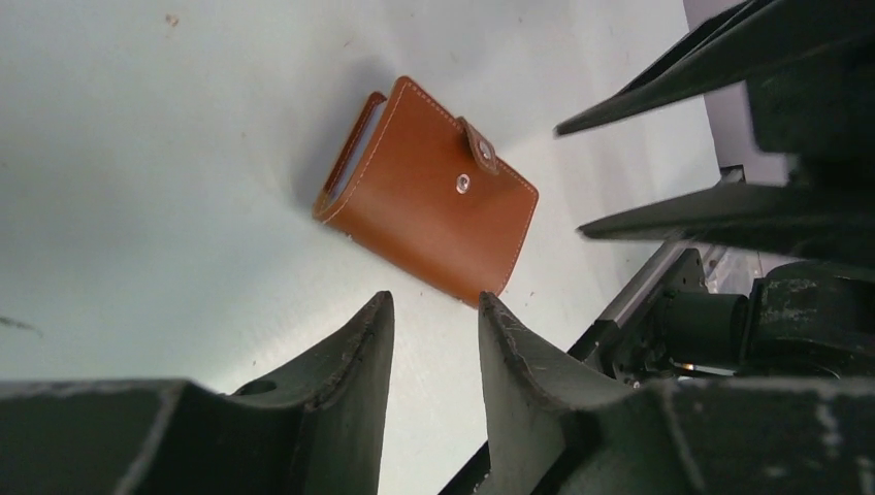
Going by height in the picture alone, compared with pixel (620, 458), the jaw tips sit higher.
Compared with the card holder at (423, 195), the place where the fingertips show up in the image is lower.
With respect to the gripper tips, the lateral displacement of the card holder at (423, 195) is 0.6 cm to the left.
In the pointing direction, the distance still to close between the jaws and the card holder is 6.4 cm.
